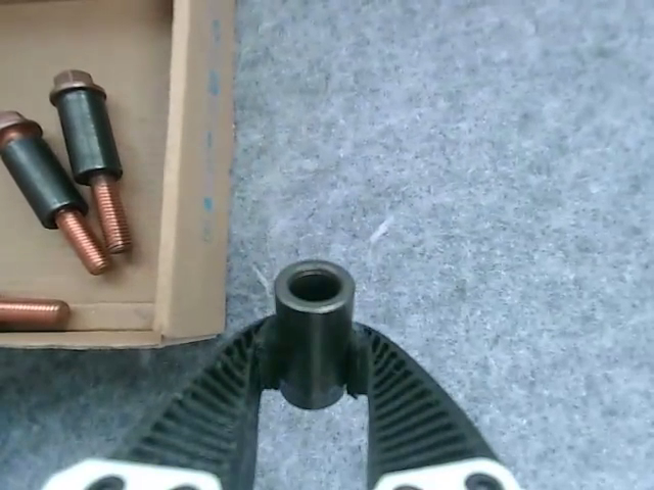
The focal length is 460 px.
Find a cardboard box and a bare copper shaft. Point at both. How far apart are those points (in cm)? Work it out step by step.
Cardboard box: at (159, 56), depth ≈ 20.3 cm
Bare copper shaft: at (68, 219), depth ≈ 18.1 cm
Gap in the image plane ≈ 7.8 cm
Depth gap = 20.3 - 18.1 = 2.2 cm
Total distance = √(gap in the image plane² + depth gap²) = √(7.8² + 2.2²) = 8.1 cm
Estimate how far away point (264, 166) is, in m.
0.194
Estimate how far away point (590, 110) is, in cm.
19.0
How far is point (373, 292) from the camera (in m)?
0.183
